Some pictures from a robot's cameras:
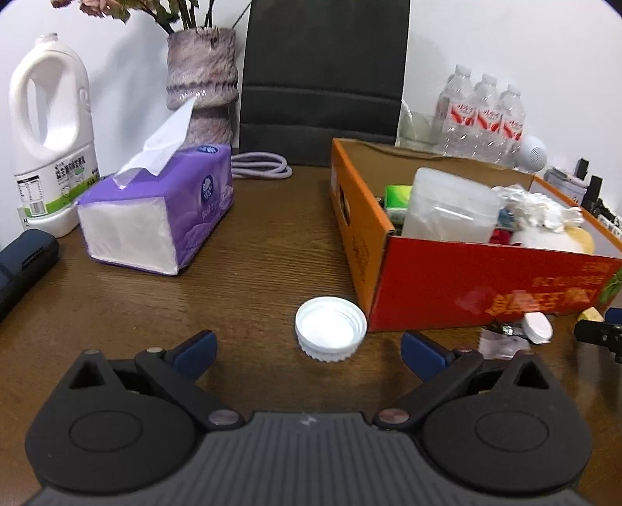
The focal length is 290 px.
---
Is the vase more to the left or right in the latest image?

left

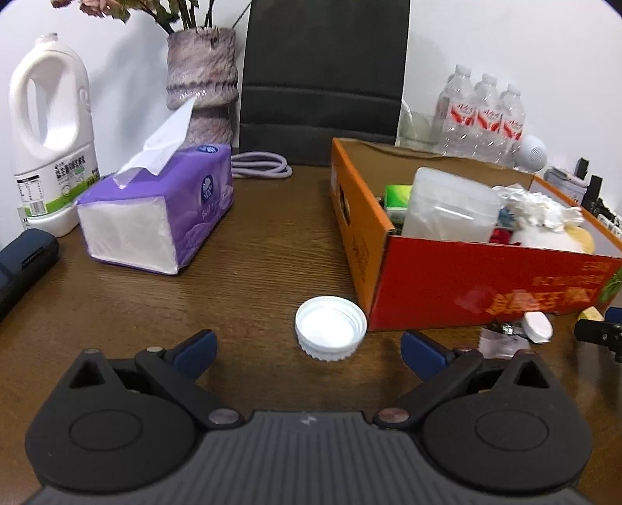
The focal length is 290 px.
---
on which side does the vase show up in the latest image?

left

